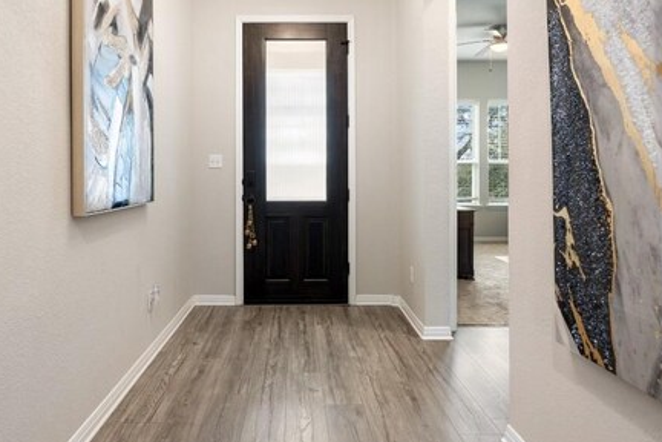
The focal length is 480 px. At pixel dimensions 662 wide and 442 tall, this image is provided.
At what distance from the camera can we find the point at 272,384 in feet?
8.17

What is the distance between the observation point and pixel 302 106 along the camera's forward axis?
391 centimetres

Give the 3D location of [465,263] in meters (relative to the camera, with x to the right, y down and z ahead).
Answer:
(1.36, 0.41, 5.04)

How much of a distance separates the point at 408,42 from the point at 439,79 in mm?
555

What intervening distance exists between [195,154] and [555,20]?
300cm

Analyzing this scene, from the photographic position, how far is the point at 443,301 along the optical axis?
3277mm

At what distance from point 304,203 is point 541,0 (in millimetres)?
2622

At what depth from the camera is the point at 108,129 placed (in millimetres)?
1966

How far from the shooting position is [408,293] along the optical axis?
376 centimetres

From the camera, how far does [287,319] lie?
3616mm

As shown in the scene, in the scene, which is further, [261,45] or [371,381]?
[261,45]

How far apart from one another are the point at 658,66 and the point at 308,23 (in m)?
3.18

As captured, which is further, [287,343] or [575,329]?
[287,343]

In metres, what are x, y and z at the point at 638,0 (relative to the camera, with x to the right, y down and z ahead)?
(0.72, -0.52, 1.12)

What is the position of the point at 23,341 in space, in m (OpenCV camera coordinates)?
(-0.96, 0.37, 1.46)

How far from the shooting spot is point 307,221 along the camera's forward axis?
401 centimetres

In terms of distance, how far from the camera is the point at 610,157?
4.13 ft

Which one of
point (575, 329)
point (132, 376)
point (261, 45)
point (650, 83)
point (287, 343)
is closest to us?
point (650, 83)

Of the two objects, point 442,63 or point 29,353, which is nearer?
point 29,353

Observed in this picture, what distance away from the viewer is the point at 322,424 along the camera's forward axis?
2.12m

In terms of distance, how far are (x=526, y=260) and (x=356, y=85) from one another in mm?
2497

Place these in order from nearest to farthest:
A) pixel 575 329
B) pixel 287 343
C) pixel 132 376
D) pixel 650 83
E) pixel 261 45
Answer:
pixel 650 83 < pixel 575 329 < pixel 132 376 < pixel 287 343 < pixel 261 45

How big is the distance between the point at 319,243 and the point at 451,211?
3.98 feet
